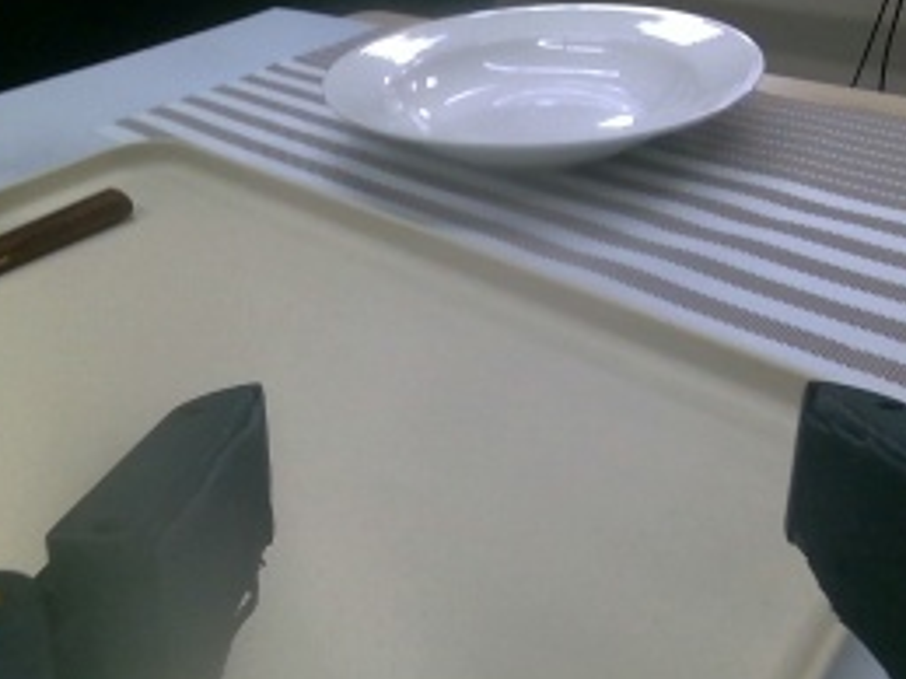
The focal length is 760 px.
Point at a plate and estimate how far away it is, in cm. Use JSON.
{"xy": [540, 85], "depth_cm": 42.4}
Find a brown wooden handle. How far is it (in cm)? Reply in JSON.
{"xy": [106, 208], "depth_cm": 33.4}
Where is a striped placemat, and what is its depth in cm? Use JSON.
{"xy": [834, 232], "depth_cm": 29.5}
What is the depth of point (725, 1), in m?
1.395
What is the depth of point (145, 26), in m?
0.847
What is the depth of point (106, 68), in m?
0.542
